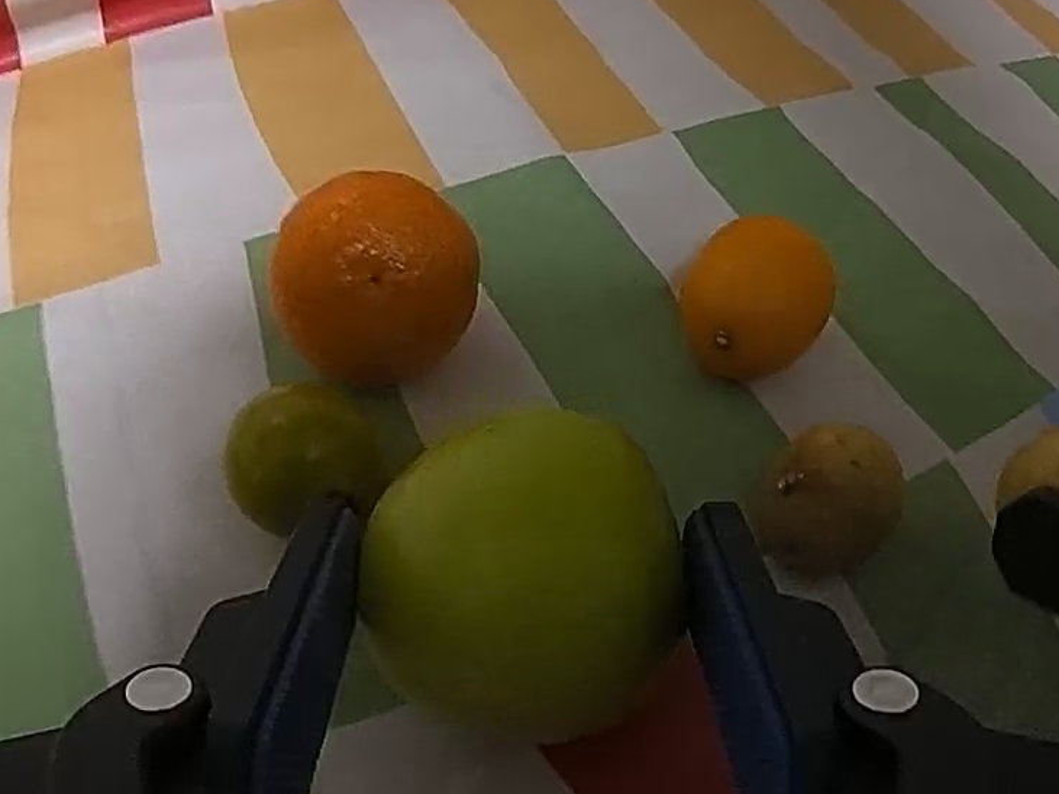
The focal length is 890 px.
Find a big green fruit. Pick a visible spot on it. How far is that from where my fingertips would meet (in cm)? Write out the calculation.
Where the fingertips would meet: pixel (518, 528), depth ≈ 13.1 cm
Big green fruit: pixel (517, 557), depth ≈ 10.7 cm
Ahead = object depth - fingertip depth = 10.7 - 13.1 = -2.4 cm
Right of the fingertips ≈ 0.0 cm
Down from the fingertips ≈ -0.3 cm
Straight-line distance = √(ahead² + right² + down²) = √((-2.4)² + 0.0² + (-0.3)²) = 2.4 cm
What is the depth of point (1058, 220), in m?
0.231
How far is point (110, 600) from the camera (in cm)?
14.3
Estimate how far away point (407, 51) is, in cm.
26.1
